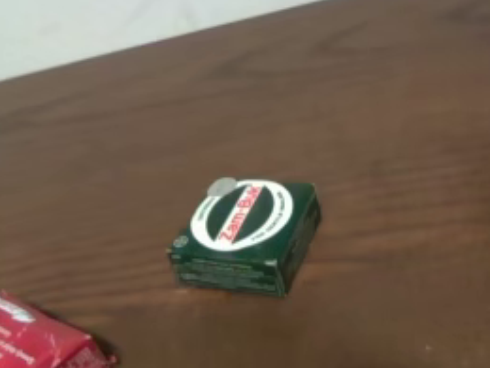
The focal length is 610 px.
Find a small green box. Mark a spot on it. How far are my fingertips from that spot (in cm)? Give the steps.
Where the fingertips would meet: at (244, 363), depth ≈ 9.5 cm
Small green box: at (236, 251), depth ≈ 30.8 cm
Ahead = object depth − fingertip depth = 30.8 − 9.5 = 21.3 cm
Right of the fingertips ≈ -0.6 cm
Down from the fingertips ≈ 1.9 cm
Total distance = √(ahead² + right² + down²) = √(21.3² + (-0.6)² + 1.9²) = 21.4 cm
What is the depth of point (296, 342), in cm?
28.7
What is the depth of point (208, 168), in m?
0.418
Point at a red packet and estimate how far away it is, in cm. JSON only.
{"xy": [44, 365], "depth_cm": 26.8}
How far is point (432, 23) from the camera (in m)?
0.510
